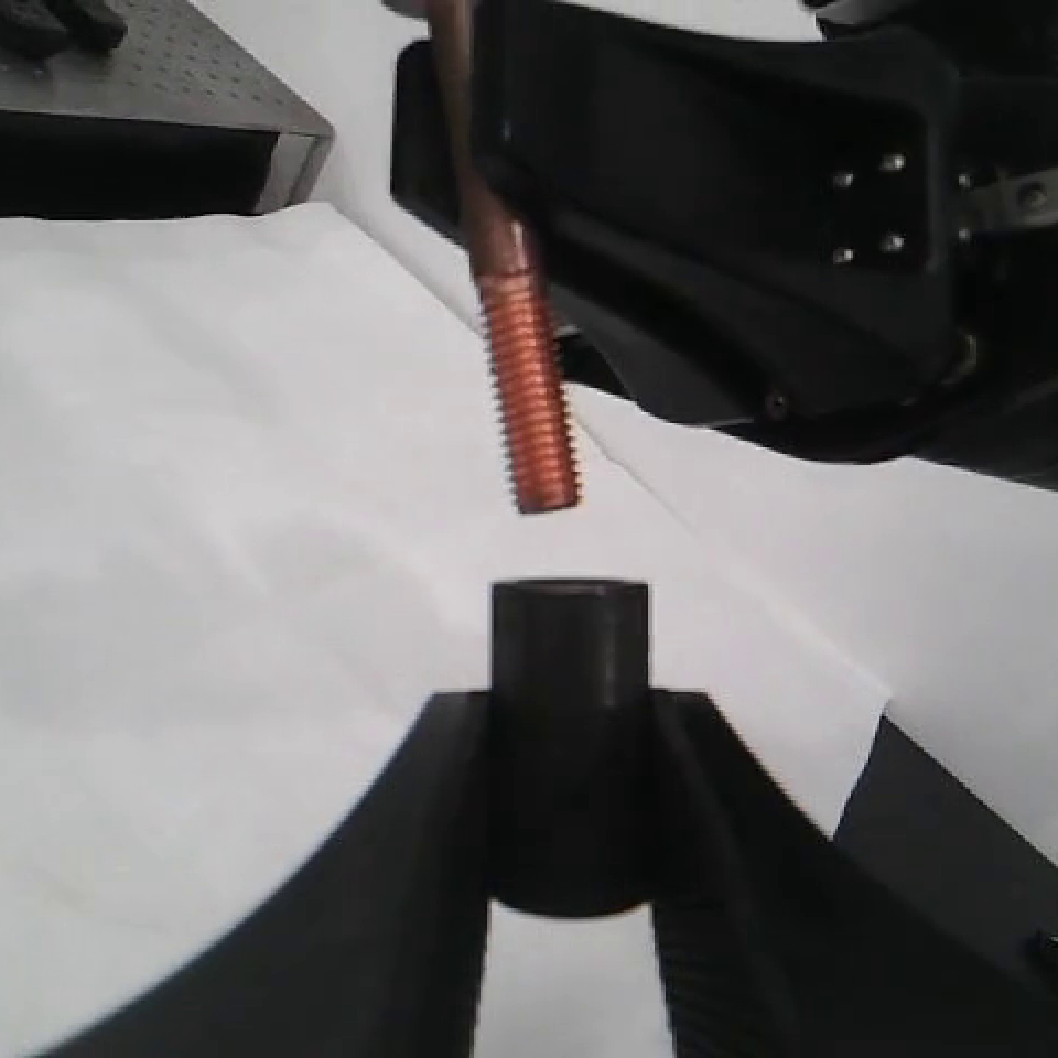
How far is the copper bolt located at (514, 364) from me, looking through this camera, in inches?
4.8
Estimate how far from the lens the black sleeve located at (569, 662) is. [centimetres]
10.6
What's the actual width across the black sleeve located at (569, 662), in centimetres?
1.5
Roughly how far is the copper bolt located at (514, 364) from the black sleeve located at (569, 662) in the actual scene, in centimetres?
3.5
